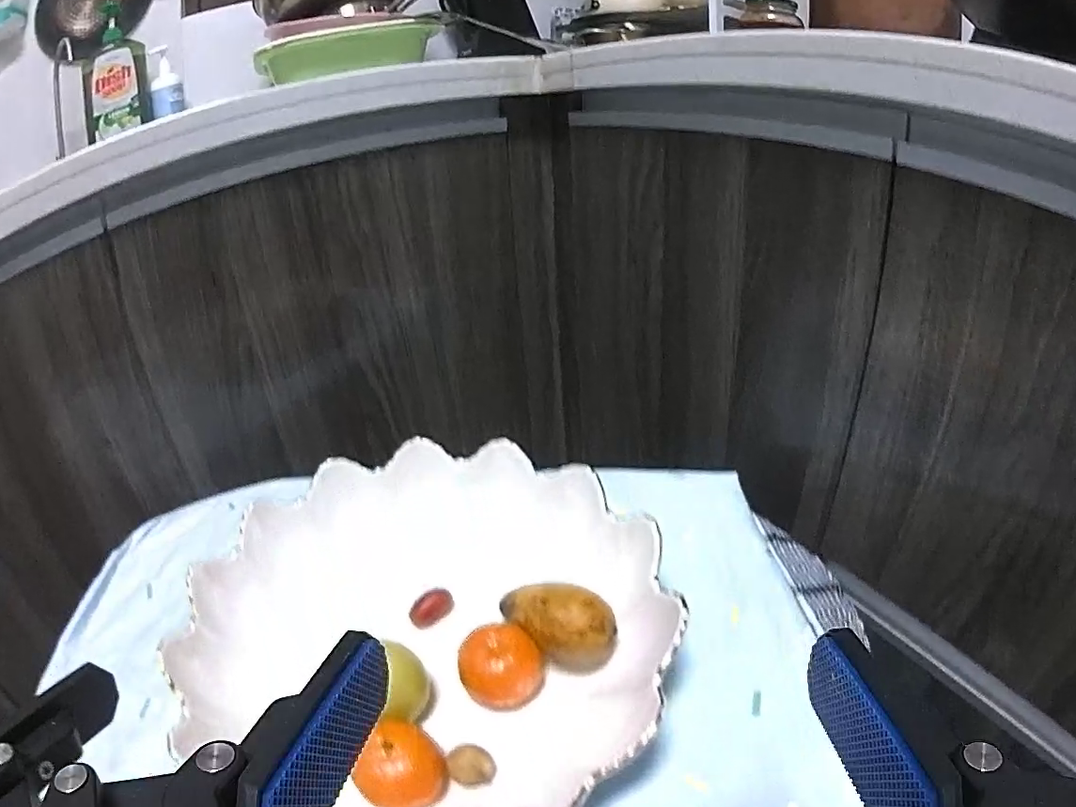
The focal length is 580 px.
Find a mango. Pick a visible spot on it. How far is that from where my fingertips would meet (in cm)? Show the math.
Where the fingertips would meet: at (601, 631), depth ≈ 12.9 cm
Mango: at (561, 626), depth ≈ 28.7 cm
Ahead = object depth − fingertip depth = 28.7 − 12.9 = 15.8 cm
Right of the fingertips ≈ -1.9 cm
Down from the fingertips ≈ 4.2 cm
Straight-line distance = √(ahead² + right² + down²) = √(15.8² + (-1.9)² + 4.2²) = 16.5 cm
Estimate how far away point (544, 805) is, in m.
0.23
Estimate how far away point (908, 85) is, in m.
0.23
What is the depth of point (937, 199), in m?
0.27
